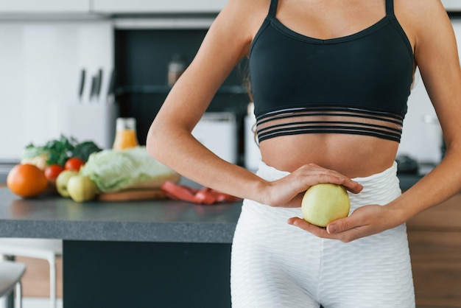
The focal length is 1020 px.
Tell me if the orange fruit is wider than 0.05 m.
(1) No
(2) Yes
Answer: 2
